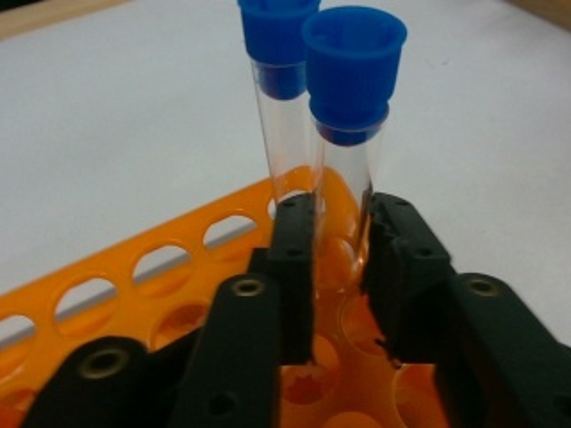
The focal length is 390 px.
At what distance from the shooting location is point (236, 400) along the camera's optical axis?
4.9 centimetres

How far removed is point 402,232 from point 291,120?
0.108 feet

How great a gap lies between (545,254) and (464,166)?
0.06 metres

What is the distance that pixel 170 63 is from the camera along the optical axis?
264 millimetres

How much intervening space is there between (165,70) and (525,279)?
0.790ft

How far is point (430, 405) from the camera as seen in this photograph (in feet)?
0.26

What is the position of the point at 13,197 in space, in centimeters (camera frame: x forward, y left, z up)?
(20.4, 13.9, 0.9)

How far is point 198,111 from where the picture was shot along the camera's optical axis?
0.23 meters

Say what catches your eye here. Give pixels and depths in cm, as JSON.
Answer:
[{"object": "orange plastic rack", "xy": [148, 286], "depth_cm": 11.6}]

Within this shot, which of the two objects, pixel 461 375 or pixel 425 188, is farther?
pixel 425 188

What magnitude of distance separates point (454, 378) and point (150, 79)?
250mm

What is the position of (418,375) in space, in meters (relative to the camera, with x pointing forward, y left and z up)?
(0.081, -0.028, -0.035)

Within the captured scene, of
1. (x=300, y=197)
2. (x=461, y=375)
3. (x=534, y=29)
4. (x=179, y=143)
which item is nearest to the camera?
(x=461, y=375)

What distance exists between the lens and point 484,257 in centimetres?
16.1

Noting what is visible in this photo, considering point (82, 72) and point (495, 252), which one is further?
point (82, 72)

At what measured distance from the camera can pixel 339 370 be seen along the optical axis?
82mm

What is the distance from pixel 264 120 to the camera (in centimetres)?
8.3

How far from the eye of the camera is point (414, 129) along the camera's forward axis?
21.0cm
